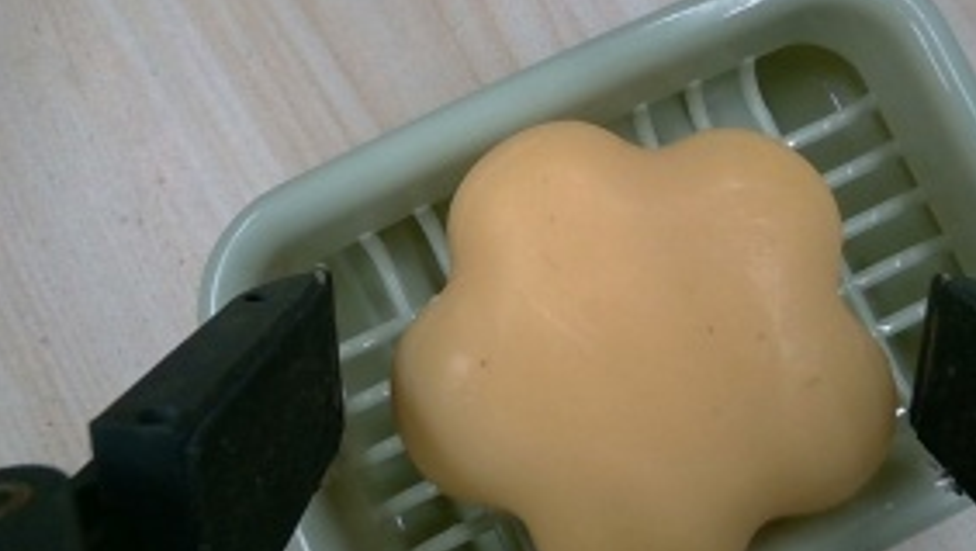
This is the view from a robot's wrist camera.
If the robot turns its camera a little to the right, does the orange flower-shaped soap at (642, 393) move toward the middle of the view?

yes

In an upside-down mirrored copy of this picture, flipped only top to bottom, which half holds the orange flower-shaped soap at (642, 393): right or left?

right

